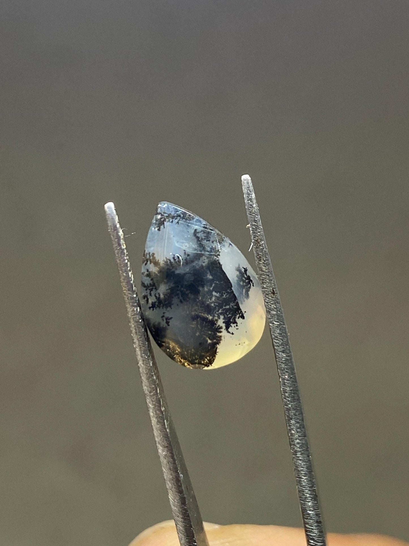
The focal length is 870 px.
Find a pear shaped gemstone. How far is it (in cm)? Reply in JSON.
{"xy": [198, 291], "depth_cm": 7.5}
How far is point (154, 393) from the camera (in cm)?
7.5
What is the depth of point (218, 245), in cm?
7.6
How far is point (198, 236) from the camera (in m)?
0.076
